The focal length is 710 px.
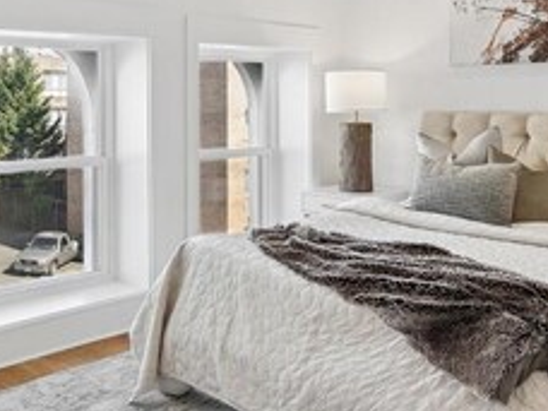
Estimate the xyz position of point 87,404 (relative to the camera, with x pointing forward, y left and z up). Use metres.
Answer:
(2.81, 0.72, -0.74)

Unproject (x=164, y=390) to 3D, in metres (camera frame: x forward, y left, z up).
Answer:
(2.88, 0.43, -0.70)

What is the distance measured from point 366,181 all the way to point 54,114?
1824 millimetres

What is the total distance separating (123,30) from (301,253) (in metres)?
1.46

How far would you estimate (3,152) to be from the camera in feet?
10.8

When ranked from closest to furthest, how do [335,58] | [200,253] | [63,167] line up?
[200,253] → [63,167] → [335,58]

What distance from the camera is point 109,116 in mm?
3641

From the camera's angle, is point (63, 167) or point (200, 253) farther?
point (63, 167)

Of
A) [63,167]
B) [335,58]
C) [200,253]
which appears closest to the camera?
[200,253]

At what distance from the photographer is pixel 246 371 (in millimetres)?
2500

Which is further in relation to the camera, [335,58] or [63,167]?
[335,58]

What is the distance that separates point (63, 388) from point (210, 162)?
66.0 inches

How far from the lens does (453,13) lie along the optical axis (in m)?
4.06

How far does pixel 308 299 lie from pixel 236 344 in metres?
0.35

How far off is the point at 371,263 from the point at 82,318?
162 cm

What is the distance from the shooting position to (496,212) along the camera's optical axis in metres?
3.13

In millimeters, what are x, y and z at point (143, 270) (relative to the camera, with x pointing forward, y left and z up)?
(3702, 681, -315)

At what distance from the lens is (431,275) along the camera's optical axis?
230 centimetres

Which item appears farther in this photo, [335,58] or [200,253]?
[335,58]

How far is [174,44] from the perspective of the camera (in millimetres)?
3538

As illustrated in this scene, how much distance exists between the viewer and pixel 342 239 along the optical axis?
275 centimetres

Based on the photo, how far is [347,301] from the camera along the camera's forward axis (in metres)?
2.28

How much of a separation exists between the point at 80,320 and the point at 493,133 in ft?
7.12
